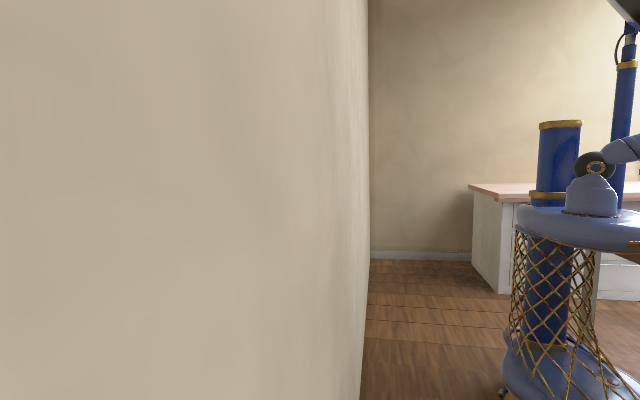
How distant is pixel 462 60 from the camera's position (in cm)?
294.8

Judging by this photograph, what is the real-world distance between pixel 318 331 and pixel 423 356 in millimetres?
1538

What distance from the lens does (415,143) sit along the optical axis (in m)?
3.14

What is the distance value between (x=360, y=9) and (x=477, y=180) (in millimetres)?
2156

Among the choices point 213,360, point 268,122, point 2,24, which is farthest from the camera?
point 268,122

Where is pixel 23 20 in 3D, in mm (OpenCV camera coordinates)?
(-81, -49, 81)

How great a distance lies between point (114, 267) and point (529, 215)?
1463 millimetres

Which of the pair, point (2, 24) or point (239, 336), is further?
point (239, 336)

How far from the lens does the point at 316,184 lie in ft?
1.52

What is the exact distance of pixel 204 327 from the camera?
0.16m

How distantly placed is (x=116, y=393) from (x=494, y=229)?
2.82 m

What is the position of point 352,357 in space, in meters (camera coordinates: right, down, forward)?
(0.118, 0.573, 1.071)

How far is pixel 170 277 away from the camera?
0.14 m

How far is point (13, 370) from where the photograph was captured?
0.08 metres

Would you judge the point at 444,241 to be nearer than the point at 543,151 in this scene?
No

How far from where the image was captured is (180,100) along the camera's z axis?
0.14 meters

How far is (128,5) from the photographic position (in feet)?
0.38

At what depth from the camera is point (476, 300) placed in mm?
2333

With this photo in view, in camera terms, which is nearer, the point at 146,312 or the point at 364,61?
the point at 146,312

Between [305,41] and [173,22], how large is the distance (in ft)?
0.96

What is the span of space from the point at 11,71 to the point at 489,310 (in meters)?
2.63

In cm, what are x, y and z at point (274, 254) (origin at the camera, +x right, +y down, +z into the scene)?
(-4.2, 5.1, 27.4)

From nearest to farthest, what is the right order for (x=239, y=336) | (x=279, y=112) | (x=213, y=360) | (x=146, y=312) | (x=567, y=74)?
1. (x=146, y=312)
2. (x=213, y=360)
3. (x=239, y=336)
4. (x=279, y=112)
5. (x=567, y=74)
